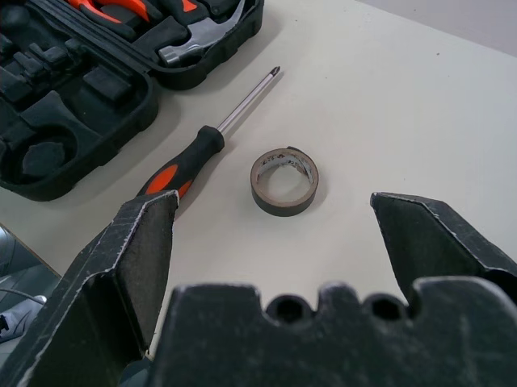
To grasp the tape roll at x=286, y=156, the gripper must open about five centimetres.
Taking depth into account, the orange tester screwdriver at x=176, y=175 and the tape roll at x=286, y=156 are eight centimetres apart.
